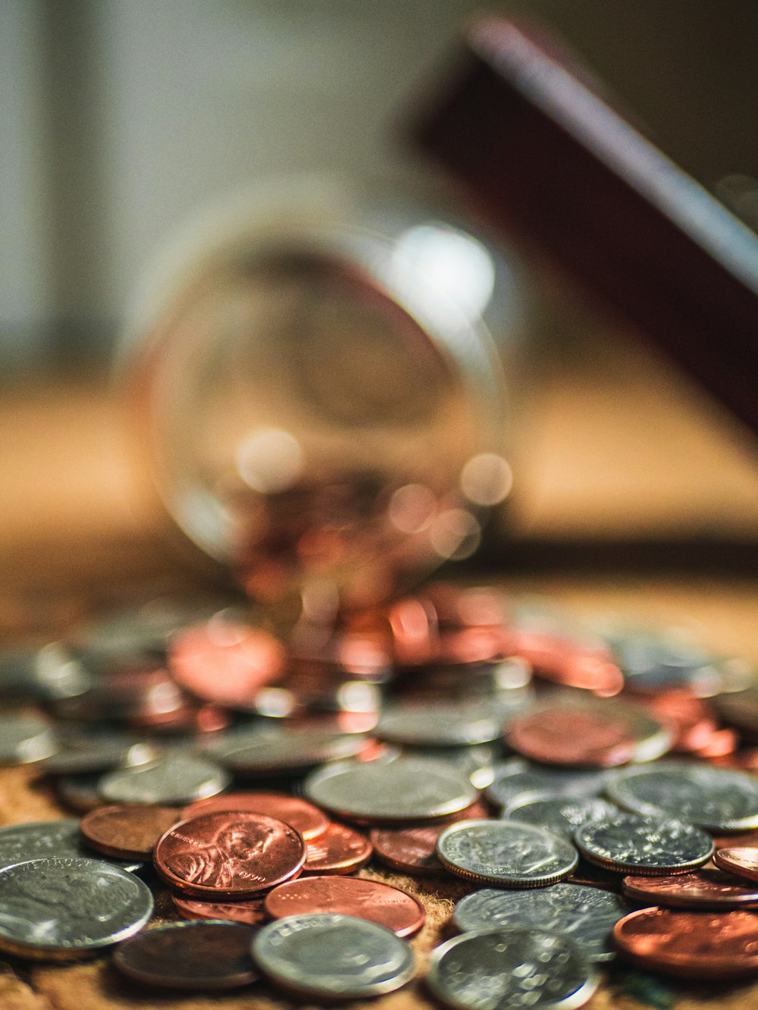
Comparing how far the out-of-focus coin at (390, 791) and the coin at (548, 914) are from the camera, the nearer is the coin.
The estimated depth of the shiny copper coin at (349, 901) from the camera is 20.1 cm.
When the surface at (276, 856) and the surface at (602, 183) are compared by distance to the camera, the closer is the surface at (276, 856).
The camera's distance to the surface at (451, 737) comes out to 25.0 cm.
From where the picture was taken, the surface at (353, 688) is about 27.5 cm away.
